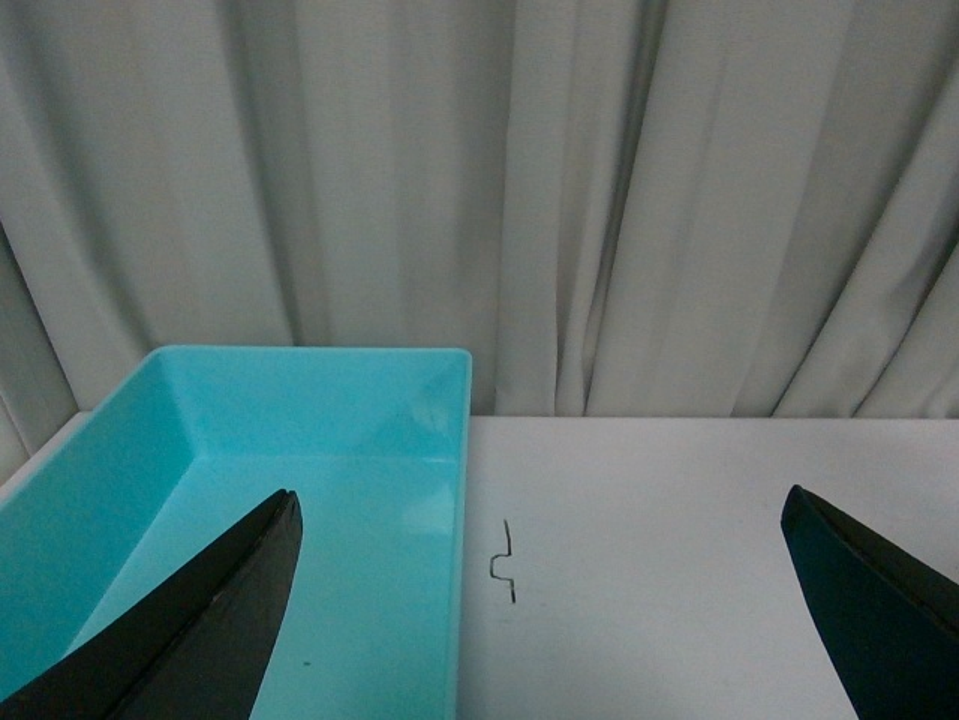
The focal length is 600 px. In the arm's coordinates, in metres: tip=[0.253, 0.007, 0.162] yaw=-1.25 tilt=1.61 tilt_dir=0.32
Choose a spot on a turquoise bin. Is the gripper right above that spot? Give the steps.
Turquoise bin: at (316, 356)
Where the gripper would land: below the image
Error right in the image ≈ -0.128 m
Error up in the image ≈ 0.324 m
Image right, in the arm's axes = (cos(yaw), sin(yaw)) = (cos(-1.25), sin(-1.25)) = (0.315, -0.949)
Image up, in the arm's axes = (-sin(yaw), cos(yaw)) = (0.949, 0.315)
Move = error right · image right + error up · image up = -0.128 · (0.315, -0.949) + 0.324 · (0.949, 0.315) = (0.267, 0.224) m
Goal = tip + move = (0.253, 0.007) + (0.267, 0.224) = (0.520, 0.231) m
Length of the move = √(0.267² + 0.224²) = 0.349 m
Lined up (within 0.02 m)? 0.349 ≥ 0.02, so no
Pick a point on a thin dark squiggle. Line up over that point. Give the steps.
Thin dark squiggle: at (508, 546)
Where the gripper would land: below the image
Error right in the image ≈ 0.018 m
Error up in the image ≈ 0.241 m
Image right, in the arm's axes = (cos(yaw), sin(yaw)) = (cos(-1.25), sin(-1.25)) = (0.315, -0.949)
Image up, in the arm's axes = (-sin(yaw), cos(yaw)) = (0.949, 0.315)
Move = error right · image right + error up · image up = 0.018 · (0.315, -0.949) + 0.241 · (0.949, 0.315) = (0.234, 0.059) m
Goal = tip + move = (0.253, 0.007) + (0.234, 0.059) = (0.487, 0.066) m
Length of the move = √(0.234² + 0.059²) = 0.241 m
Lined up before the move (within 0.02 m)? 0.241 ≥ 0.02, so no
